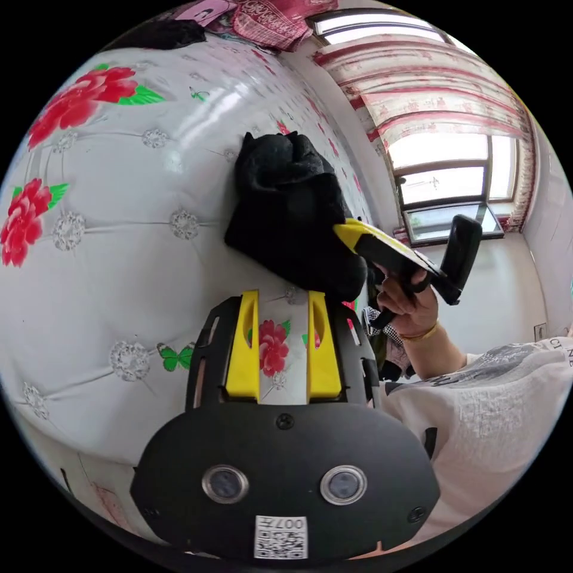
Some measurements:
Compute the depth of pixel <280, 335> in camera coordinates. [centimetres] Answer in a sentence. Looking through the camera, pixel <280, 335> is about 24.4cm away.
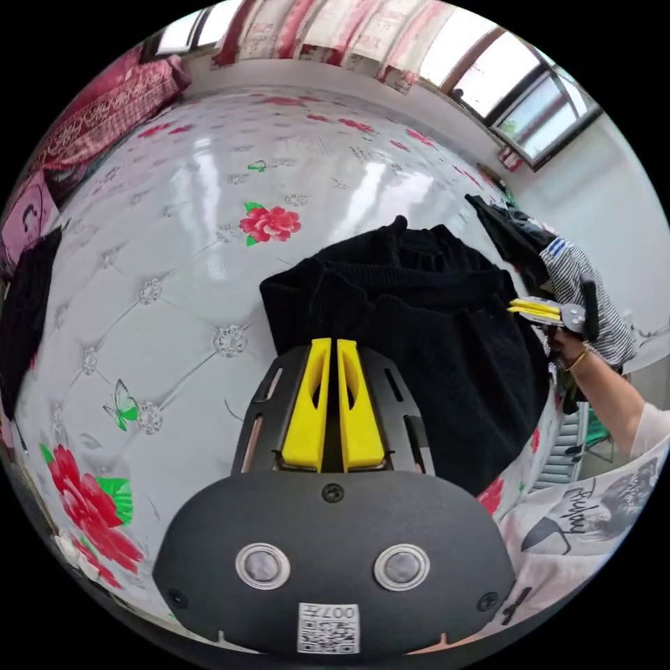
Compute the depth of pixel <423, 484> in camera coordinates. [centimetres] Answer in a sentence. Looking through the camera, pixel <423, 484> is about 4.7cm away.
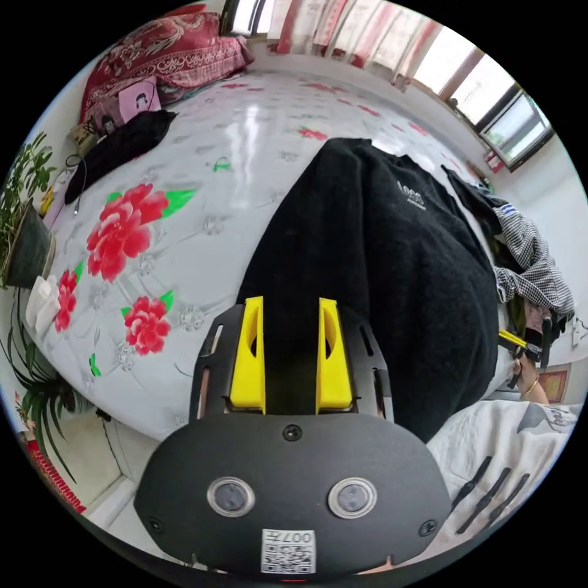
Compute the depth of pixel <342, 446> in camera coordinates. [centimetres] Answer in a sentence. Looking through the camera, pixel <342, 446> is about 4.2cm away.
